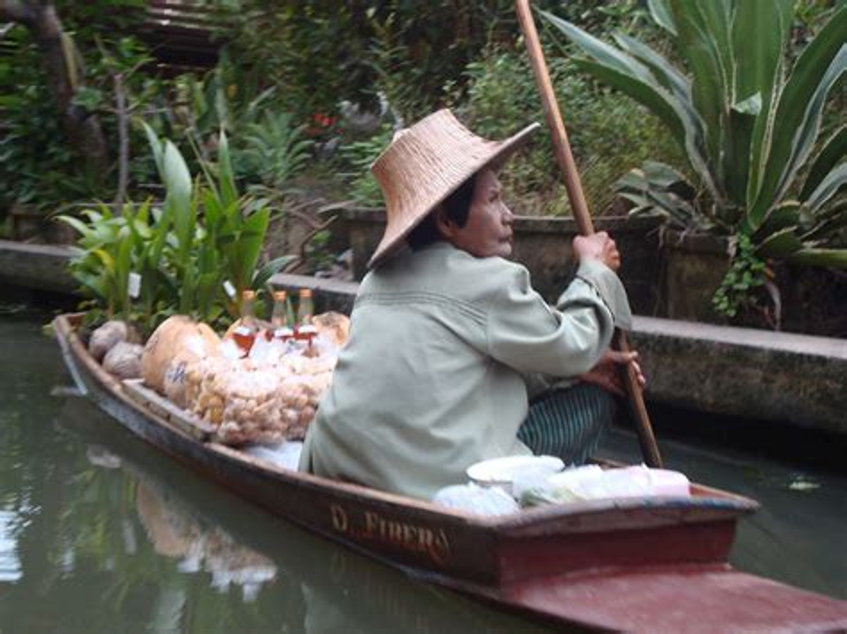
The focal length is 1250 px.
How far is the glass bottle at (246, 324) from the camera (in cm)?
555.1
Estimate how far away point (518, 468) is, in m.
3.391
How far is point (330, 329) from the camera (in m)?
5.348
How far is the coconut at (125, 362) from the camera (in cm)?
593.4
